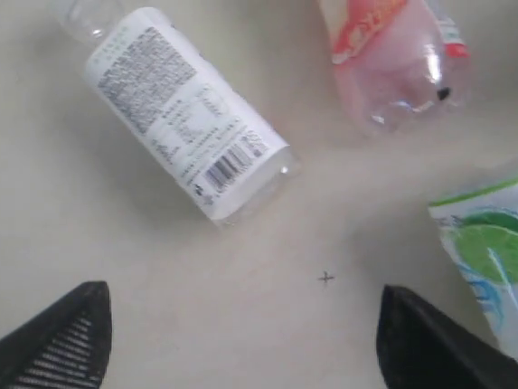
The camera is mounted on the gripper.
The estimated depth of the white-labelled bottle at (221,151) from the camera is 23.4 cm.
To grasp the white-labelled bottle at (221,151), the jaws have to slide left.
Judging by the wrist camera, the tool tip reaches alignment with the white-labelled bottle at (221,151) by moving up.
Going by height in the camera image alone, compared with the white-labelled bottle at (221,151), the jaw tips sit lower.
